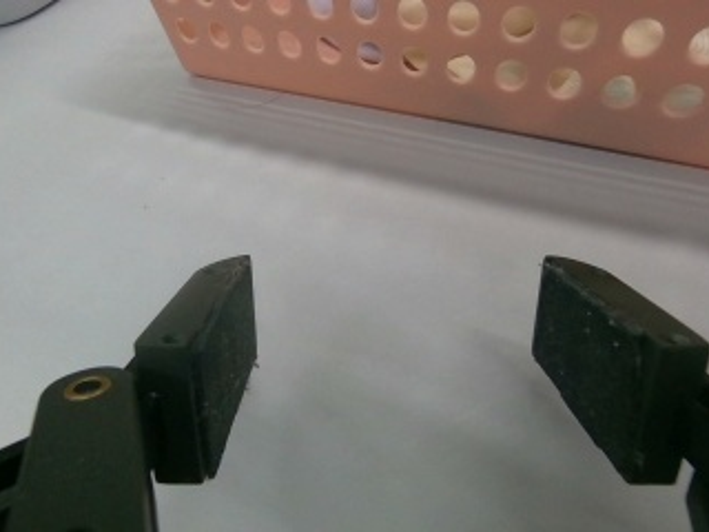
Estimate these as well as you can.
i need the depth for the spot at (74, 111)
[cm] A rough figure will do. Number only.
=> 20
whether the spot at (561, 322) is farther from the viewer than the pink basket at (508, 76)
Write 1 for yes and 0 for no.
=> 0
The spot at (599, 287) or the spot at (388, 464), which one's closer?
=> spot at (599, 287)
The spot at (645, 291) is how far from the camera (cm)? A rough figure will do. Number only.
=> 12
Depth estimate for the spot at (663, 278), please. [cm] A rough figure will do. Number only.
=> 12
